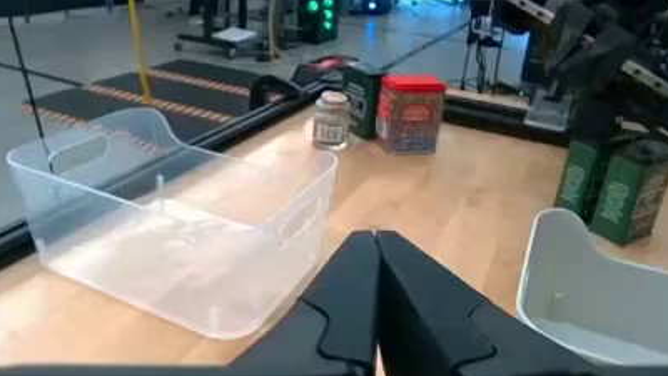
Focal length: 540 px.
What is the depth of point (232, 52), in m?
4.464
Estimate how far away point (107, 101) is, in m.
3.230
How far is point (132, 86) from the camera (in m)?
3.499
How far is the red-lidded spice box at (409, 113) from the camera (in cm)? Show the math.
Real size ≈ 8.6 cm
Edges: (405, 152), (414, 76)
Size in the image = √((414 - 405)² + (152 - 76)²) = 77 px
Distance = focal length · real size / size in the image = 540 · 8.6 / 77 = 60.3 cm
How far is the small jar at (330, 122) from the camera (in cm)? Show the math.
Real size ≈ 6.5 cm
Edges: (330, 91), (330, 149)
Size in the image = 149 - 91 = 58 px
Distance = focal length · real size / size in the image = 540 · 6.5 / 58 = 60.5 cm
